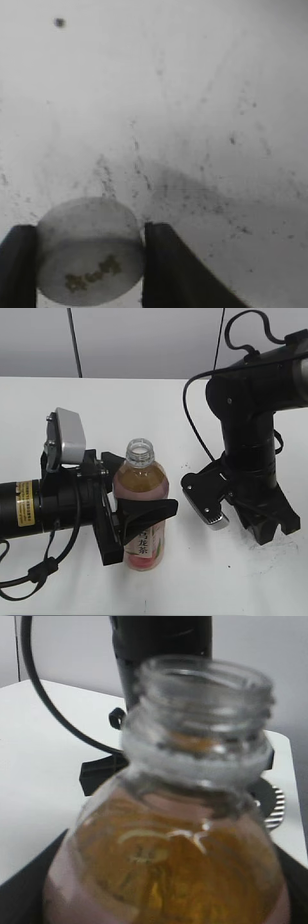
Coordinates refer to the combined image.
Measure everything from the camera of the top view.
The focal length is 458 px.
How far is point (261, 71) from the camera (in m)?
0.115
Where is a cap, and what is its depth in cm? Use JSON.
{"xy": [90, 251], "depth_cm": 11.1}
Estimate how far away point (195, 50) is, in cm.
11.7
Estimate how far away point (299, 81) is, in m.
0.114
